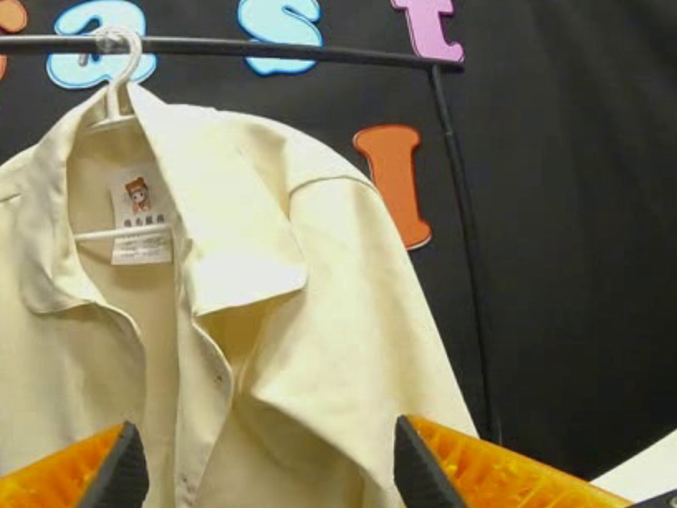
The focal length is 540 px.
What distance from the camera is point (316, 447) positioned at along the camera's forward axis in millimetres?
383

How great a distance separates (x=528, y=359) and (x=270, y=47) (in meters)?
1.270

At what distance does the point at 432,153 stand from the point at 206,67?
2.057 feet

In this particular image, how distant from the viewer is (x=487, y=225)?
4.562 feet

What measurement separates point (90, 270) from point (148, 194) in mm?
90

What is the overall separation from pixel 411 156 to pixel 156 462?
109.8 cm

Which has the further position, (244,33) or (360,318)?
(244,33)

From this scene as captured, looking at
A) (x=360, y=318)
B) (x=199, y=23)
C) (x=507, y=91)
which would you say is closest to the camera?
(x=360, y=318)

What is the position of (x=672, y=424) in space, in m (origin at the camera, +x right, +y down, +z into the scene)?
(0.989, 0.593, 1.250)

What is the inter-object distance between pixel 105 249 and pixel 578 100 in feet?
4.965

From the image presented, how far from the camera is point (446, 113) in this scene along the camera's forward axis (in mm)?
671

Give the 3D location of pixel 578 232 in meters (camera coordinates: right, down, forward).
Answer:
(0.737, -0.051, 1.509)

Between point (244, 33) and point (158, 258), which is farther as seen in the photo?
point (244, 33)

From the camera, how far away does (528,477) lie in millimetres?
119

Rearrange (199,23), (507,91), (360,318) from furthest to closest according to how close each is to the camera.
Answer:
(507,91) > (199,23) > (360,318)

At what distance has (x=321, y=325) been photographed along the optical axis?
34.5 cm

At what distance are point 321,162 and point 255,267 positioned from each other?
100mm

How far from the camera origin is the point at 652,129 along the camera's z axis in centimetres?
127.6

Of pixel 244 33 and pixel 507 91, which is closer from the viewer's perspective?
pixel 244 33

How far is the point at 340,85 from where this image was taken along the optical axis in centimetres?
124.1

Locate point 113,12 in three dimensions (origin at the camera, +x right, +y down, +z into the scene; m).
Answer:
(-0.522, -0.643, 1.049)

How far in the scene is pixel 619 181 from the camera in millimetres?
1395

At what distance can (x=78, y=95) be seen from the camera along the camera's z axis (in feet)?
3.301
